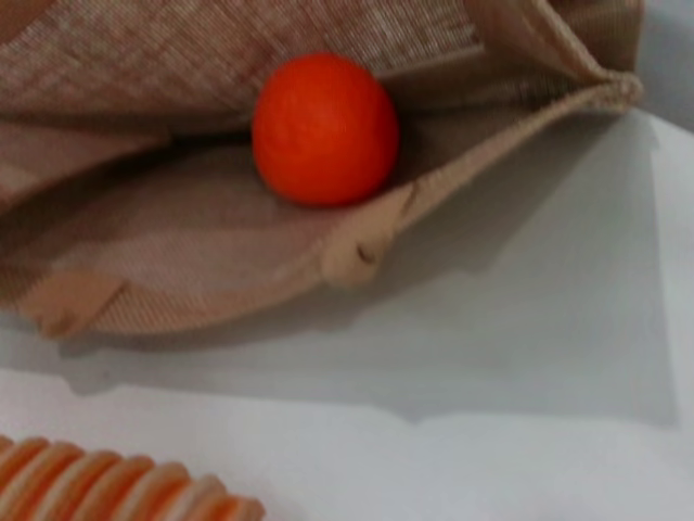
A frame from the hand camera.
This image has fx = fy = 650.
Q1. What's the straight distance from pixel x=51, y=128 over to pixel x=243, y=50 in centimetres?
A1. 11.5 centimetres

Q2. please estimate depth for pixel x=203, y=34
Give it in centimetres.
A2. 32.7 centimetres

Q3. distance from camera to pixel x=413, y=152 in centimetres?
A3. 36.3 centimetres

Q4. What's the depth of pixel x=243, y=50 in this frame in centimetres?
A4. 33.9 centimetres

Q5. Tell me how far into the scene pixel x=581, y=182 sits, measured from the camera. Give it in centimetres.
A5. 32.6 centimetres

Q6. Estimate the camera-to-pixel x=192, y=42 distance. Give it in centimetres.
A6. 32.9 centimetres

